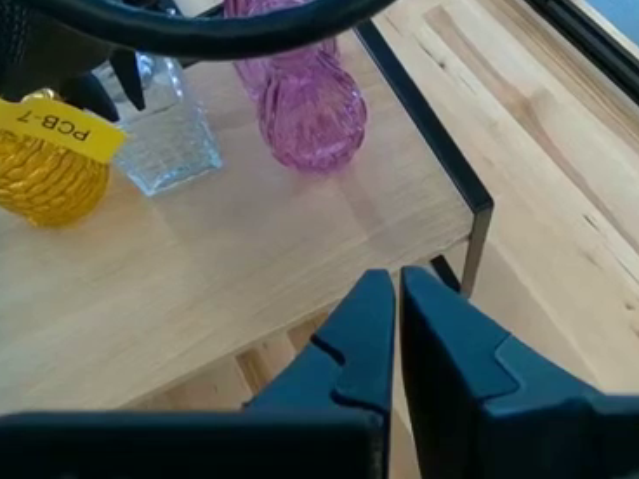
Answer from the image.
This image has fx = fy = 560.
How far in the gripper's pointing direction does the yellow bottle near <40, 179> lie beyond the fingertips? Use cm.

Looking down the gripper's axis, the fingertips are behind the yellow bottle near <40, 179> by 19.0 centimeters.

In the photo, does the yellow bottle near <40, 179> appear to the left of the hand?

yes

